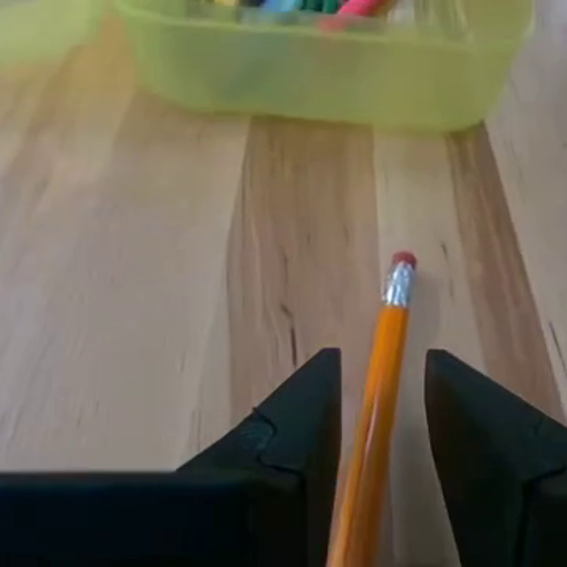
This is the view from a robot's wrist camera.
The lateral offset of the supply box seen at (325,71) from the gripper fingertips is 0.016 m to the left.
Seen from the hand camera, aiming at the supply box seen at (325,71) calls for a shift up.
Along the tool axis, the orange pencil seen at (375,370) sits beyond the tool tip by 0.011 m.
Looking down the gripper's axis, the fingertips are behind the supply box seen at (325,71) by 0.083 m.
